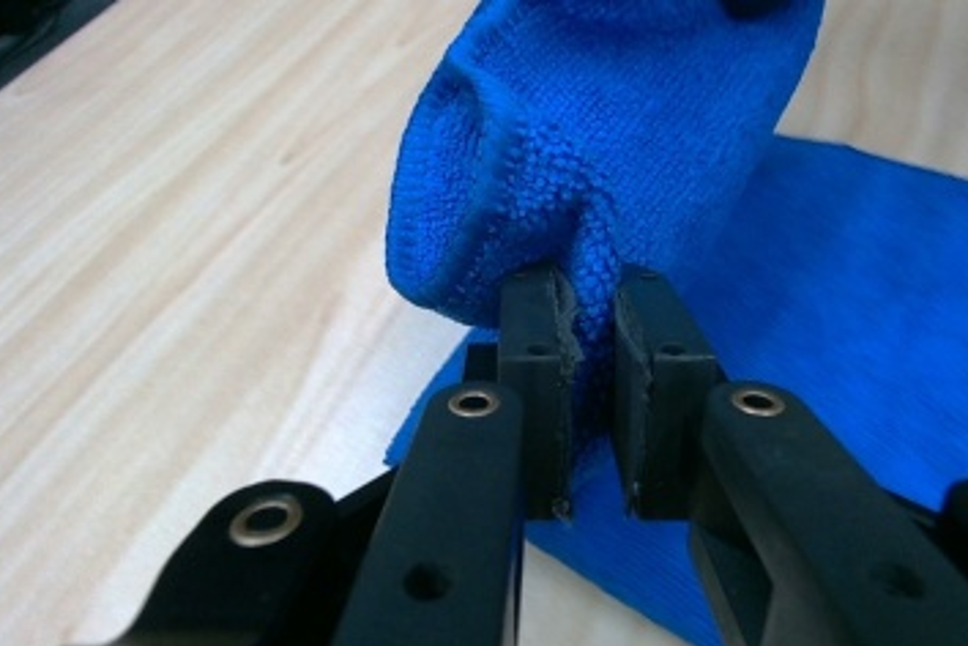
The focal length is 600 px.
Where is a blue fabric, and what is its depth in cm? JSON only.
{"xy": [600, 102], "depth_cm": 10.6}
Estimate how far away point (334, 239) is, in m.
0.209
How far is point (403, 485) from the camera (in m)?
0.061
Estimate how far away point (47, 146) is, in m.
0.263
